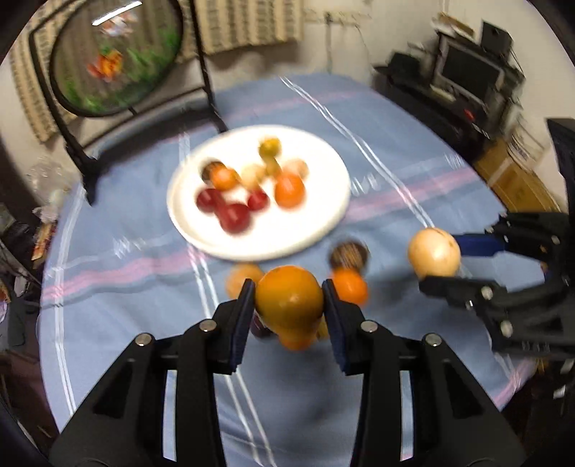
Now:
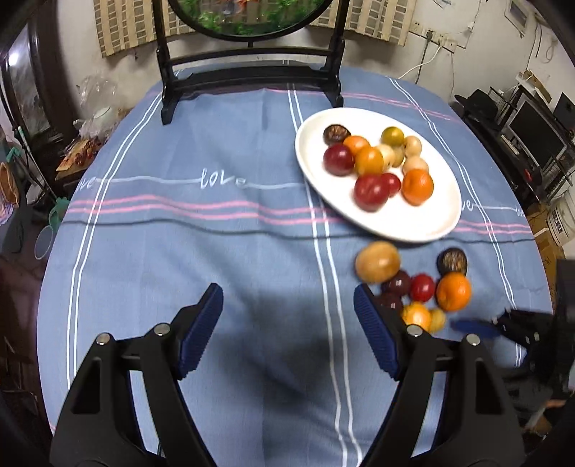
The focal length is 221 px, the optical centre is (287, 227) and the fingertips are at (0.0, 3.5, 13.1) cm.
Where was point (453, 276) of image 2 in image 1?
[342, 272]
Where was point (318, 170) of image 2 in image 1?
[193, 213]
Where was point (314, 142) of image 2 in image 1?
[190, 186]
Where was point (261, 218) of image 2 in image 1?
[155, 270]
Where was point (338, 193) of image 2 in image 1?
[211, 228]
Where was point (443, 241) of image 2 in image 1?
[334, 234]
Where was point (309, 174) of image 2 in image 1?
[177, 224]
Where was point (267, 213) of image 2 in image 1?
[159, 264]
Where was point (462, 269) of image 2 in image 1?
[355, 260]
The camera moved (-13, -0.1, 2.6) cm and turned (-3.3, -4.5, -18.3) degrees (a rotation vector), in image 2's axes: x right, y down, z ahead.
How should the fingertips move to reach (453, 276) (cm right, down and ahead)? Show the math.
In image 1: (342, 272)
Lens distortion: too large to triangulate
Estimated depth ≈ 18.2 cm
Right of the camera ≈ 17.7 cm
Down from the camera ≈ 5.2 cm
Offset = (right, down, depth) − fingertips = (17.7, 5.2, 18.2) − (0.0, 3.5, 13.1) = (17.7, 1.7, 5.1) cm
If I closed now, would that point be between the fingertips? no
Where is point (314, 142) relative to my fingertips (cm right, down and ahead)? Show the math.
In image 1: (190, 186)
Lens distortion: too large to triangulate
Estimated depth ≈ 29.0 cm
Right of the camera ≈ 3.8 cm
Down from the camera ≈ -11.8 cm
Offset = (right, down, depth) − fingertips = (3.8, -11.8, 29.0) − (0.0, 3.5, 13.1) = (3.8, -15.3, 15.9) cm
If I closed now, would that point be between the fingertips? no
